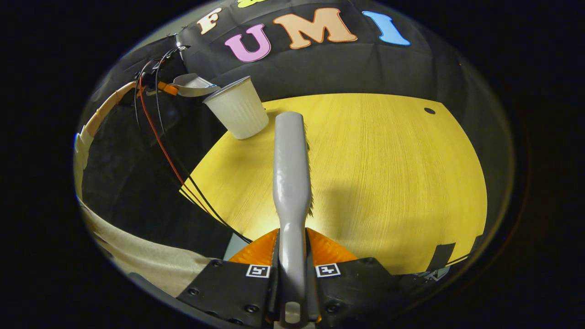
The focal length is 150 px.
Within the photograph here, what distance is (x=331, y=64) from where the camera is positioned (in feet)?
1.64

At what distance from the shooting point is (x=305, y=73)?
1.900ft

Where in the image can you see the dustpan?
[194,85]

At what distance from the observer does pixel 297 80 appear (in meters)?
0.63

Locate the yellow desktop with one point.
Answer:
[389, 183]

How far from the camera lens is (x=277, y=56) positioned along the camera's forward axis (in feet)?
1.73

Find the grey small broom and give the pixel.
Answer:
(290, 160)

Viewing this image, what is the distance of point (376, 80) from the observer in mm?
480

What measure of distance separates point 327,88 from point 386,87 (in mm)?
301

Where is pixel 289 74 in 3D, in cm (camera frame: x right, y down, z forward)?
(-1.9, -53.5, 60.6)

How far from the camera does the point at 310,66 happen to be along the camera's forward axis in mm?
541

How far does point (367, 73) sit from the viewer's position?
0.47 meters

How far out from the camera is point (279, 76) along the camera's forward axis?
24.83 inches

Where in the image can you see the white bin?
(238, 109)

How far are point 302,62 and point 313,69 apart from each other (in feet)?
0.22

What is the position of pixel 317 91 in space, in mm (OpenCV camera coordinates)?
(123, -444, 650)
